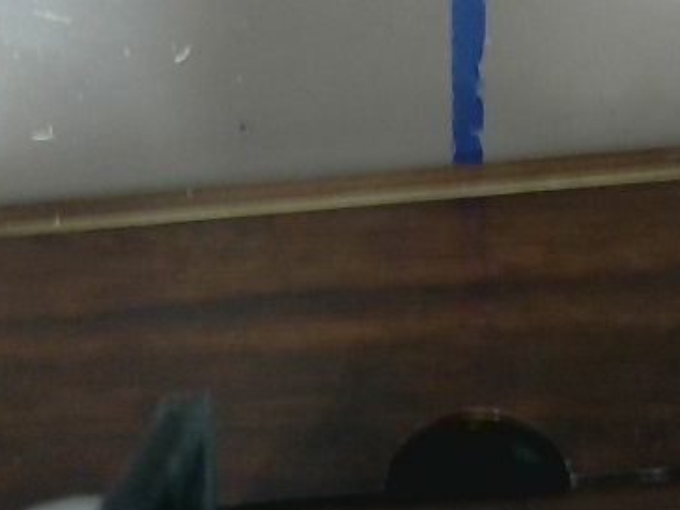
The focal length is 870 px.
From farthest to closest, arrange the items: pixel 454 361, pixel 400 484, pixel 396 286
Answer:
pixel 396 286
pixel 454 361
pixel 400 484

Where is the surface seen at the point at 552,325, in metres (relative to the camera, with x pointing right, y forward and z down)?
(0.054, 0.221, 0.018)

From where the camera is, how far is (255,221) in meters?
0.269

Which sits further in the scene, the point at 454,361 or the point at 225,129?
the point at 225,129

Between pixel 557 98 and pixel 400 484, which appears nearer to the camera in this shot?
pixel 400 484

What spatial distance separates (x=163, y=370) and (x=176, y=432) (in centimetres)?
9.6

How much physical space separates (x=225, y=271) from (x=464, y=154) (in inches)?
3.23

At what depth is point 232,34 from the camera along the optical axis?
0.246 m

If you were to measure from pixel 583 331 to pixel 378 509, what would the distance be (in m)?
0.069

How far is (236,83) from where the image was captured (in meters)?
0.257

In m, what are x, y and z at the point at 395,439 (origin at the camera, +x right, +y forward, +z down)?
(0.013, 0.202, 0.042)

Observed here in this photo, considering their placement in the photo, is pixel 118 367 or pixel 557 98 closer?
pixel 118 367

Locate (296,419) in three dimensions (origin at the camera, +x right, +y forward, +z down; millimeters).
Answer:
(-10, 210, 38)

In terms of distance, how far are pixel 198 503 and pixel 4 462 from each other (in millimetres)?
92

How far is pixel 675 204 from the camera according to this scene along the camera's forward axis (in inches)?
9.77

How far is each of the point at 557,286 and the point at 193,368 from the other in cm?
9.7

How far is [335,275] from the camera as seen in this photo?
0.807 ft

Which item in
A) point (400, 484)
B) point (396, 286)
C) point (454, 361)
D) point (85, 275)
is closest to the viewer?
point (400, 484)

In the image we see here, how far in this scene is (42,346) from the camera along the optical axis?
241mm

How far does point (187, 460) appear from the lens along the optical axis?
13.4 centimetres

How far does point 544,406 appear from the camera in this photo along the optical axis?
0.203 m

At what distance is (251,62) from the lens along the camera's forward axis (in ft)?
0.827

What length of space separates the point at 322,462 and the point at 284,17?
121 mm
